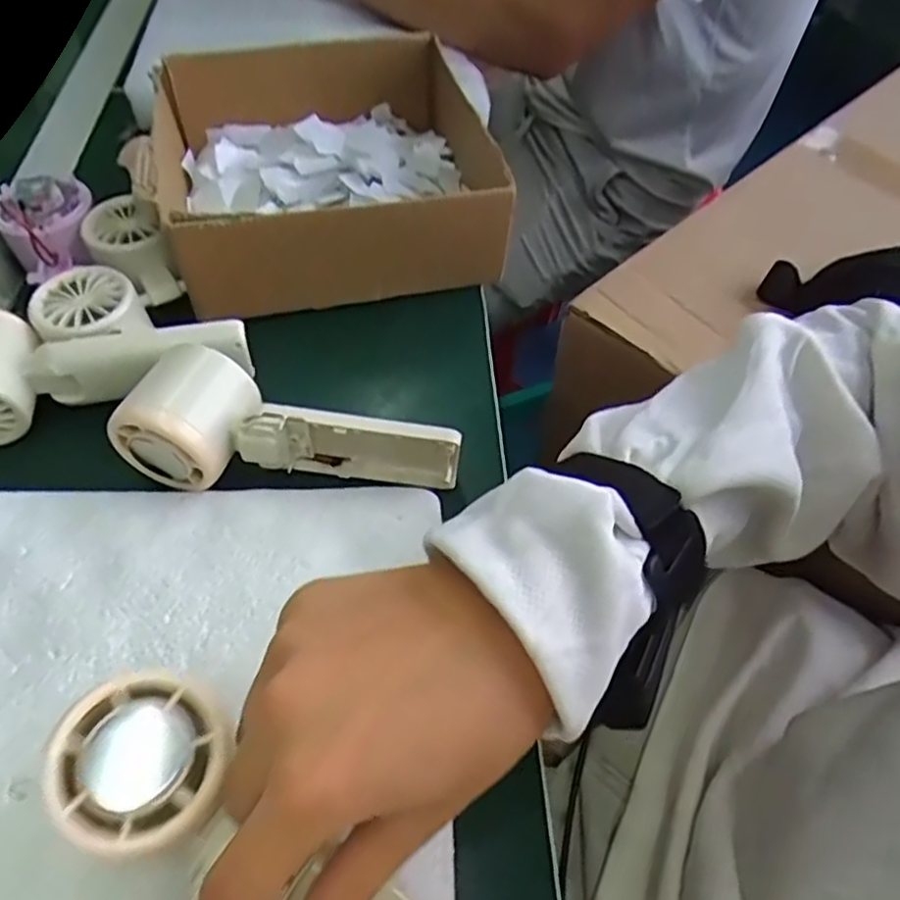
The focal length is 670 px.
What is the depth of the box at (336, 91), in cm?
45.7
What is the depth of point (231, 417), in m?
0.309
